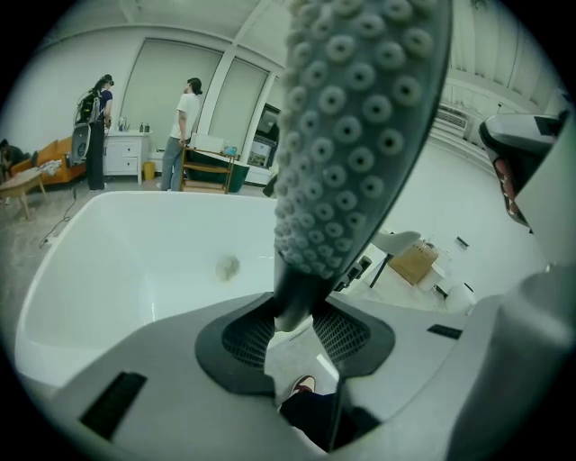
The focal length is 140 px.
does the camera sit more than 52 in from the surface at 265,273 no
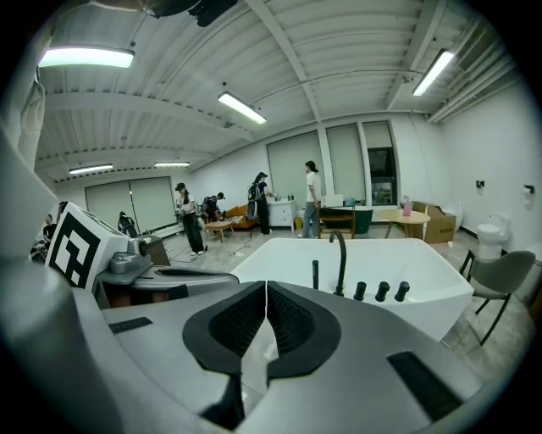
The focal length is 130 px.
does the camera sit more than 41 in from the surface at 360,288 no
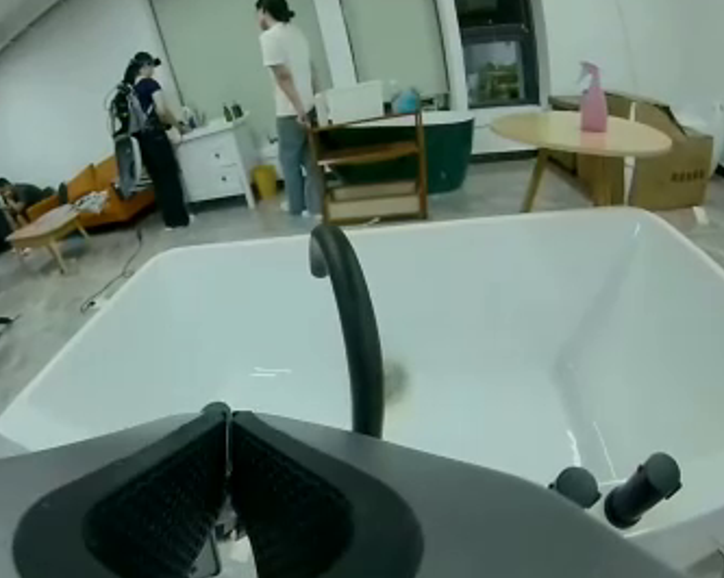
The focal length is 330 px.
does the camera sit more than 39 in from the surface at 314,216 yes
